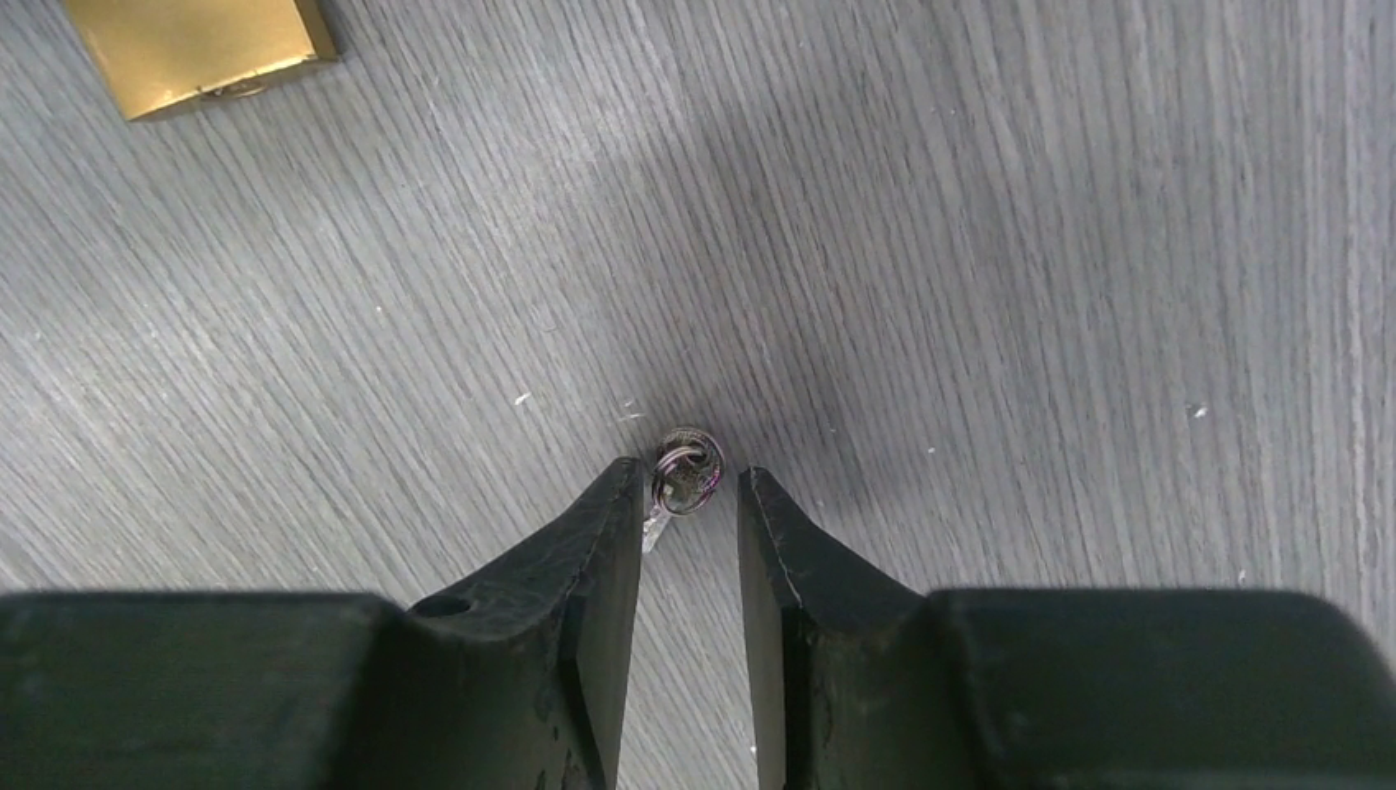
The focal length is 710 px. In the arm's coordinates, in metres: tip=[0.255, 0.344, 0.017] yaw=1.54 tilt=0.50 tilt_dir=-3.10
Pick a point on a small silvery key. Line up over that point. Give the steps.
Small silvery key: pixel (685, 481)
Where the gripper would land: (687, 476)
Offset right in the image ≈ 0.000 m
Offset up in the image ≈ -0.001 m
Image right, in the arm's axes = (cos(yaw), sin(yaw)) = (cos(1.54), sin(1.54)) = (0.031, 1.000)
Image up, in the arm's axes = (-sin(yaw), cos(yaw)) = (-1.000, 0.031)
Move = offset right × image right + offset up × image up = 0.000 × (0.031, 1.000) + (-0.001) × (-1.000, 0.031) = (0.001, 0.000) m
New position = tip + move = (0.255, 0.344) + (0.001, 0.000) = (0.256, 0.344) m
Length of the move = √(0.001² + 0.000²) = 0.001 m
Lined up before moving (within 0.02 m)? 0.001 < 0.02, so yes
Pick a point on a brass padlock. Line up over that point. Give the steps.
Brass padlock: pixel (186, 53)
Where the gripper would land: (687, 476)
Offset right in the image ≈ -0.079 m
Offset up in the image ≈ 0.081 m
Image right, in the arm's axes = (cos(yaw), sin(yaw)) = (cos(1.54), sin(1.54)) = (0.031, 1.000)
Image up, in the arm's axes = (-sin(yaw), cos(yaw)) = (-1.000, 0.031)
Move = offset right × image right + offset up × image up = -0.079 × (0.031, 1.000) + 0.081 × (-1.000, 0.031) = (-0.083, -0.076) m
New position = tip + move = (0.255, 0.344) + (-0.083, -0.076) = (0.172, 0.268) m
Length of the move = √((-0.083)² + (-0.076)²) = 0.113 m
Lined up before moving (within 0.02 m)? 0.113 ≥ 0.02, so no
